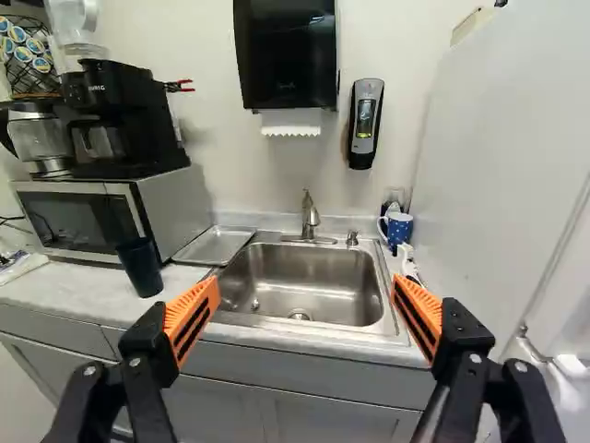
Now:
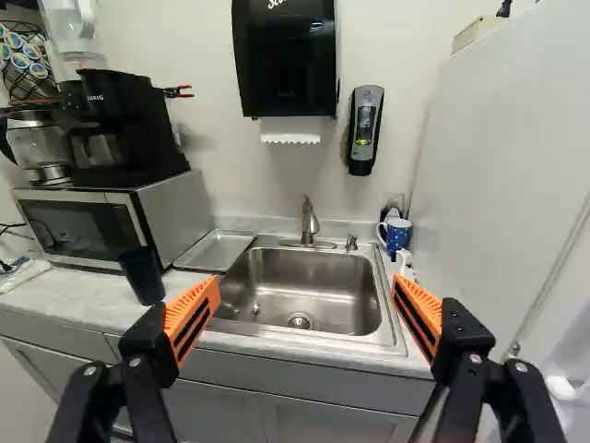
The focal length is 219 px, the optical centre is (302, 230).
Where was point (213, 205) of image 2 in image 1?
[213, 201]
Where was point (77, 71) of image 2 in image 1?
[79, 61]
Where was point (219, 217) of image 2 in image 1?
[219, 213]
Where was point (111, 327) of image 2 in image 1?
[108, 319]
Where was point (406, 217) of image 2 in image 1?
[406, 211]
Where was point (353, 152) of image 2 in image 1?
[353, 146]
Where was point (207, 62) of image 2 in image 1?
[208, 57]
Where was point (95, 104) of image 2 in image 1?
[96, 95]
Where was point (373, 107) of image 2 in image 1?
[374, 100]
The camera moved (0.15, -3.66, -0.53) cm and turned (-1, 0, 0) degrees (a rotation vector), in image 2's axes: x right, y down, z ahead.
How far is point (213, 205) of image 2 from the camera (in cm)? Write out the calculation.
Match in image 1: (213, 201)
Lens distortion: small
Without the rotation = (213, 201) rotated by (1, 0, 0) degrees = (213, 197)
Parallax in y = 197 - 205 = -8 px, too small to triangulate
Depth ≈ 108.0 cm
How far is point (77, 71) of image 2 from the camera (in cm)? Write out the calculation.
Match in image 1: (79, 61)
Lens distortion: too large to triangulate
Depth ≈ 54.1 cm
